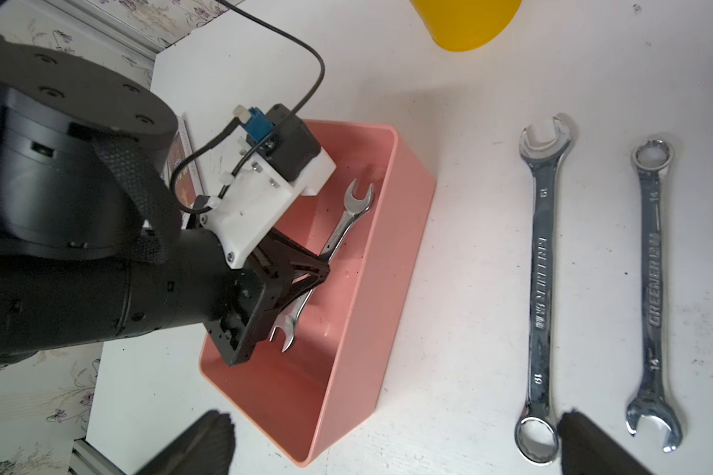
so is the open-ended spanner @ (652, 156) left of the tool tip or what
no
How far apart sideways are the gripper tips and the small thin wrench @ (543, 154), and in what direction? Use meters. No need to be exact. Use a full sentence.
With respect to the gripper tips, the lateral displacement of the small thin wrench @ (543, 154) is 0.12 m right.
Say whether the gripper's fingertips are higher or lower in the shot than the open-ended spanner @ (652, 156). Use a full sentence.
In the shot, the gripper's fingertips appear lower than the open-ended spanner @ (652, 156).
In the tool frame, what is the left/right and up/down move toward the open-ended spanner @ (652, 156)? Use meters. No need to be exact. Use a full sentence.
Aligning the claw with the open-ended spanner @ (652, 156) in the gripper frame takes 0.18 m right and 0.03 m up.
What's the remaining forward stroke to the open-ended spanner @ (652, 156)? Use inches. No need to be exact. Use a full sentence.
Only counting the approach direction, the open-ended spanner @ (652, 156) is forward of the fingertip plane by 6 in.
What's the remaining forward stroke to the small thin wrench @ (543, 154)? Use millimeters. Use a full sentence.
Moving straight along its axis, the tool tip reaches the level of the small thin wrench @ (543, 154) after 197 mm.
